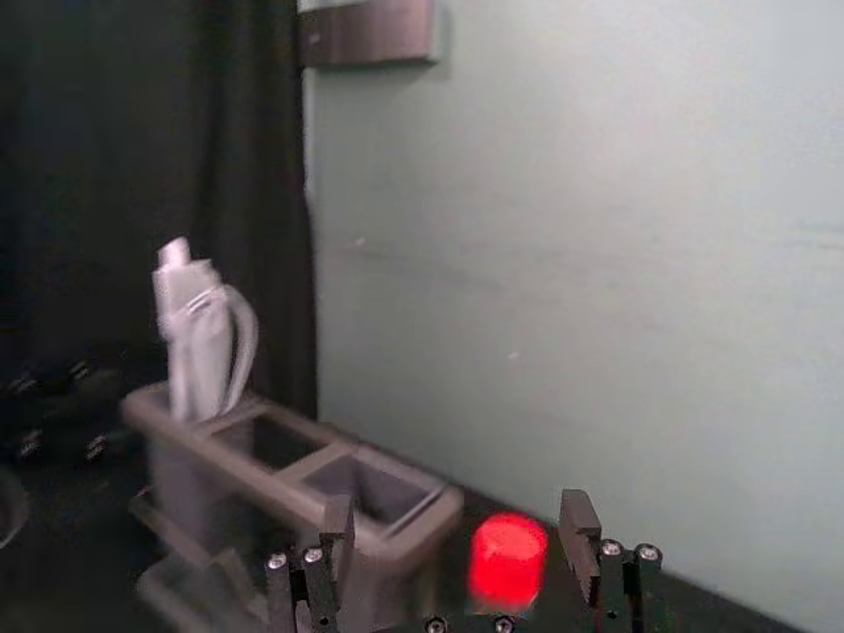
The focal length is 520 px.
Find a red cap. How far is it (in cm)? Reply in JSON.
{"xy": [507, 562], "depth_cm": 21.2}
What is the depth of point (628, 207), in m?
0.677
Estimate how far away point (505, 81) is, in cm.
73.0
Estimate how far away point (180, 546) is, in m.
0.352
